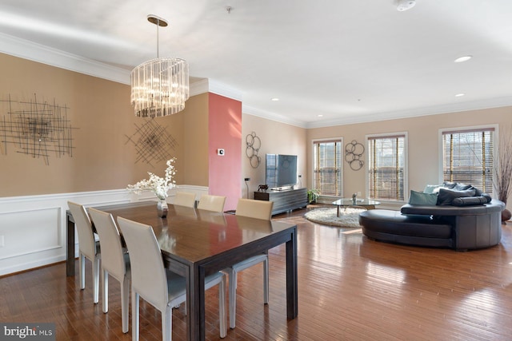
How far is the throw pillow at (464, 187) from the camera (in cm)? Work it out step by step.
Endpoints: (454, 186), (472, 187)
Actual span ≈ 32.4 cm
Span in the image = sqrt((472 - 454)^2 + (187 - 186)^2) = 18 px
Focal length ≈ 260 px
Distance = focal length * actual span / span in the image = 260 * 32.4 / 18 = 468.0 cm
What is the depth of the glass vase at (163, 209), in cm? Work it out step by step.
Endpoints: (161, 199), (163, 218)
Actual span ≈ 19.1 cm
Span in the image = sqrt((163 - 161)^2 + (218 - 199)^2) = 19 px
Distance = focal length * actual span / span in the image = 260 * 19.1 / 19 = 261.4 cm
